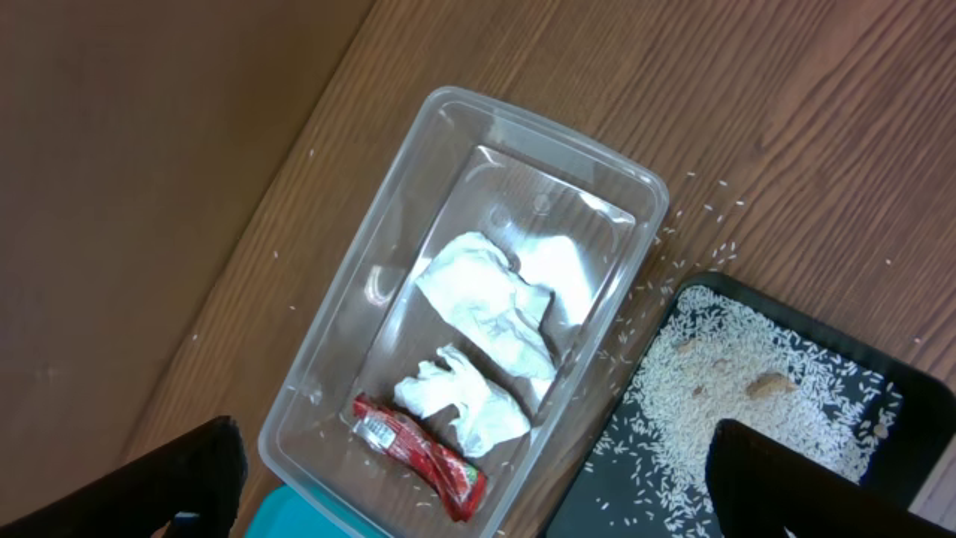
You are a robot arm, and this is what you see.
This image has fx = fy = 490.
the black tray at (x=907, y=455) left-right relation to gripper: right
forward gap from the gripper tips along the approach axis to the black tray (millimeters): 176
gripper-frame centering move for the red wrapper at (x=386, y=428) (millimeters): 77 left and 227 down
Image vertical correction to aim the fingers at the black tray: down
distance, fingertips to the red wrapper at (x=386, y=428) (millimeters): 345
